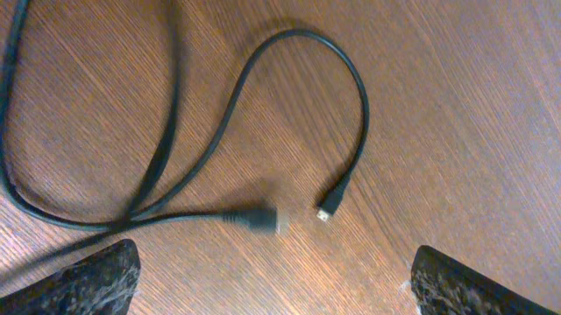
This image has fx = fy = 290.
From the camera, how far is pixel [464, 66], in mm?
310 mm
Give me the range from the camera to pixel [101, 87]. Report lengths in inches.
8.2 in
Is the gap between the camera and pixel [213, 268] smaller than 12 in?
Yes
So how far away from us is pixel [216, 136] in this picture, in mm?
230 mm
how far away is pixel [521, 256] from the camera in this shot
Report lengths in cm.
33.1 cm
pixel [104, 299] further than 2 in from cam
Yes
